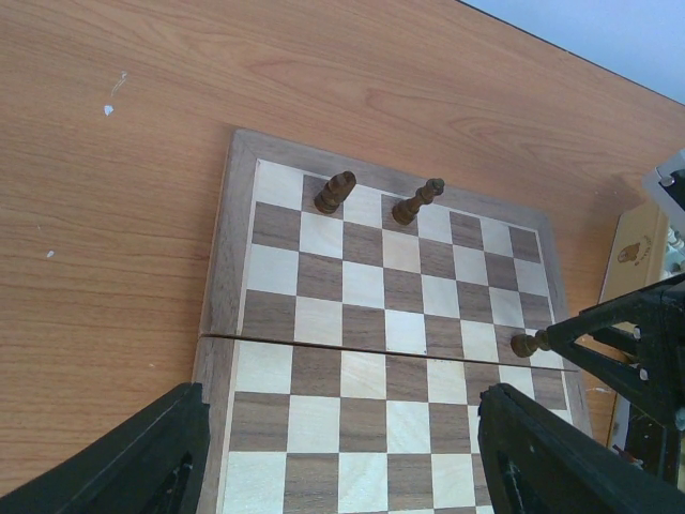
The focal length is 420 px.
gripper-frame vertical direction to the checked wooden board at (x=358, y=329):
down
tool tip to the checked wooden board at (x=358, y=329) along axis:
15.2 cm
